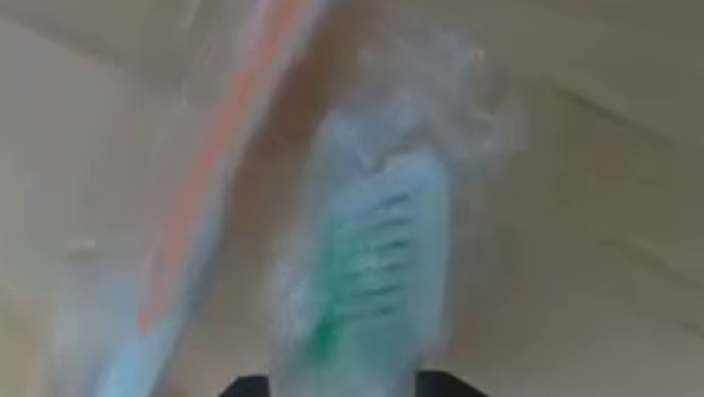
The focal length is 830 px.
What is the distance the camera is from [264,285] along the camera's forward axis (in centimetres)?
11.2

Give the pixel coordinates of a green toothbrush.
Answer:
(352, 306)

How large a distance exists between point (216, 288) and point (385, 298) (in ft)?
0.077

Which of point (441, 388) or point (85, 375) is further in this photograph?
point (85, 375)

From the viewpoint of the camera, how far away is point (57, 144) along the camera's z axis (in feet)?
0.368

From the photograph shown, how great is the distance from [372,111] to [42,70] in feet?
0.148

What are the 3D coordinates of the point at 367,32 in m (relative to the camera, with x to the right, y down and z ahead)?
(0.001, -0.019, 0.098)

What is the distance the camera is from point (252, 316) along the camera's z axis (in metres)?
0.114

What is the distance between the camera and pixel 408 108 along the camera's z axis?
10.0 centimetres

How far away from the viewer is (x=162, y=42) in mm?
103

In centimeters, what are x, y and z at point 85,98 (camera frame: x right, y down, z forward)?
(-3.6, -1.3, 10.9)

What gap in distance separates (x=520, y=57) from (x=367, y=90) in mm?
18

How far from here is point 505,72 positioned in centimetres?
9.6

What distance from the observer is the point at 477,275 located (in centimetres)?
10.5

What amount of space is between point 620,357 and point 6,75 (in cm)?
8.8

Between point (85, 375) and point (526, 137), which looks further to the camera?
point (85, 375)

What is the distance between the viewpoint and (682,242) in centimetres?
9.7
